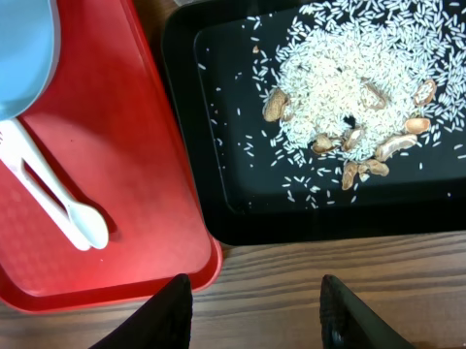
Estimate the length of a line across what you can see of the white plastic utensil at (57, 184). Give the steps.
Actual size ≈ 15.0 cm
Endpoints: (4, 121), (107, 243)
Size in the image = √((107 − 4)² + (243 − 121)²) = 160 px
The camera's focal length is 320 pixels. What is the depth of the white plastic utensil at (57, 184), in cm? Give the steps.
Distance from the camera = focal length × actual size ÷ size in the image = 320 × 15.0 ÷ 160 = 30.0 cm
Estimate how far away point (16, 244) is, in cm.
35.5
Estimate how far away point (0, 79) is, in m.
0.284
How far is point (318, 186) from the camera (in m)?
0.274
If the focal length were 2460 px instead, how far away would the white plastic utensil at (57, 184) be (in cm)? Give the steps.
Distance from the camera = focal length × actual size ÷ size in the image = 2460 × 15.0 ÷ 160 = 230.6 cm
